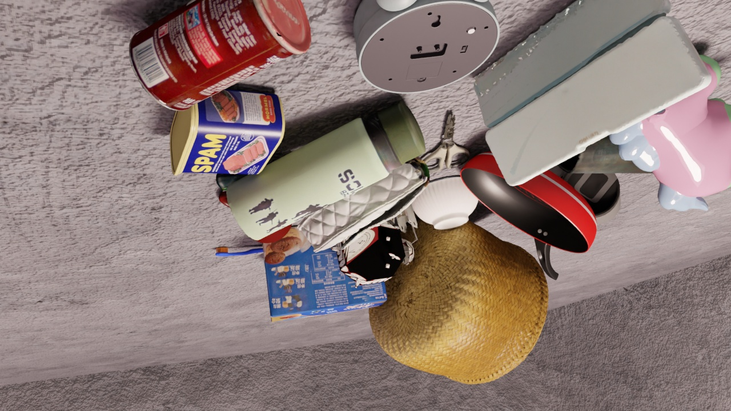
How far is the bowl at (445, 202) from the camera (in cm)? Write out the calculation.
Opposite edges: (460, 177), (424, 221)
Physical size across the line of sight: about 9.8 cm
Size in pixels = sqrt((460 - 424)^2 + (221 - 177)^2) = 57 px
Focal length: about 520 px
Depth = focal length * physical size / size in pixels = 520 * 9.8 / 57 = 89.4 cm
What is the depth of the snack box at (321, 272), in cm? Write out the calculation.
Opposite edges: (266, 284), (384, 284)
Physical size across the line of sight: about 21.2 cm
Size in pixels = 384 - 266 = 118 px
Depth = focal length * physical size / size in pixels = 520 * 21.2 / 118 = 93.4 cm
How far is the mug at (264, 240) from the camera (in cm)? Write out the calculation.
Opposite edges: (218, 196), (288, 232)
Physical size across the line of sight: about 11.0 cm
Size in pixels = sqrt((288 - 218)^2 + (232 - 196)^2) = 79 px
Depth = focal length * physical size / size in pixels = 520 * 11.0 / 79 = 72.4 cm
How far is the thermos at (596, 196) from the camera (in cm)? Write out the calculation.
Opposite edges: (564, 179), (617, 179)
Physical size across the line of sight: about 9.0 cm
Size in pixels = 617 - 564 = 53 px
Depth = focal length * physical size / size in pixels = 520 * 9.0 / 53 = 88.3 cm
